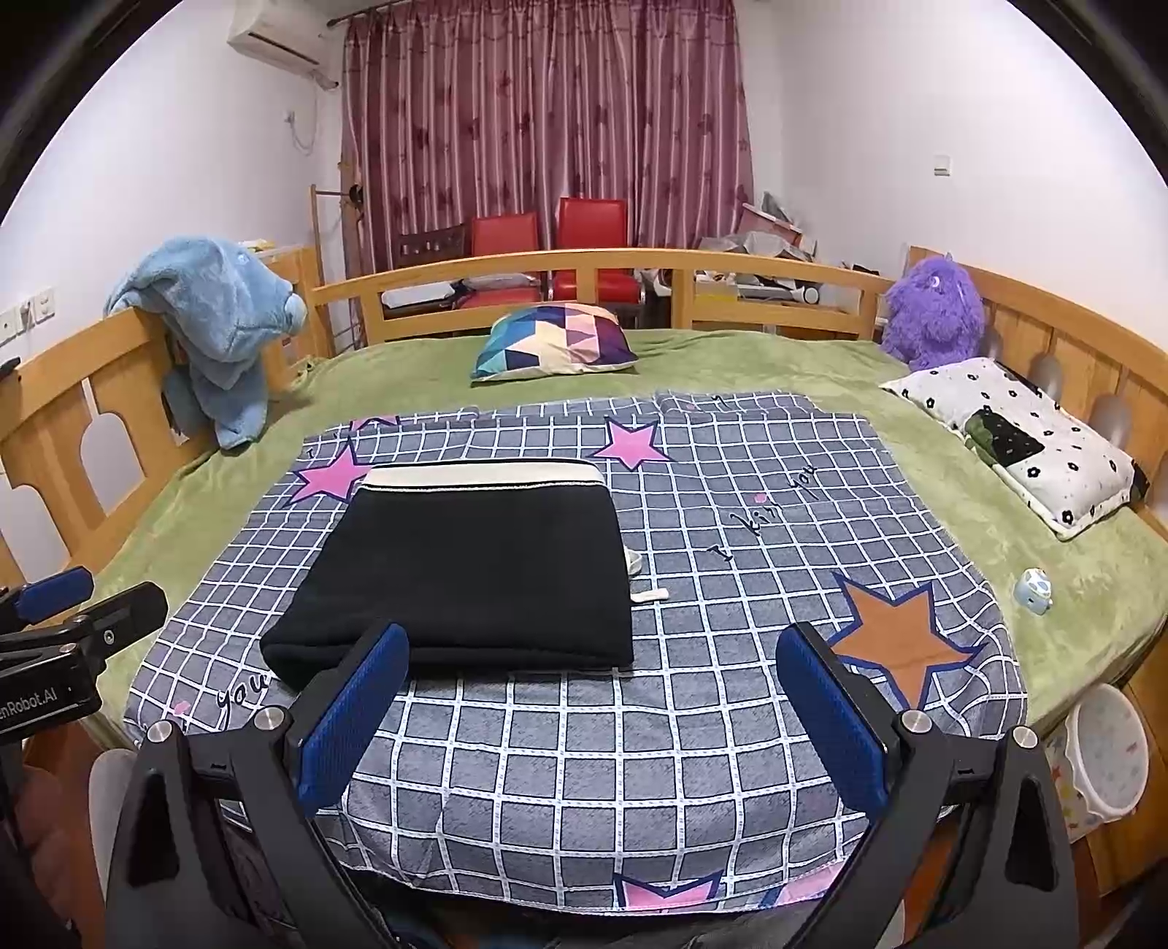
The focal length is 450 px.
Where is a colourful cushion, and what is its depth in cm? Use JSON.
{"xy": [549, 337], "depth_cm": 95.7}
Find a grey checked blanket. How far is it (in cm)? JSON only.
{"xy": [671, 782], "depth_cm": 26.9}
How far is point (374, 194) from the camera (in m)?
1.972
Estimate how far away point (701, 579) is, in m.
0.439
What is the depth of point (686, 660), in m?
0.358
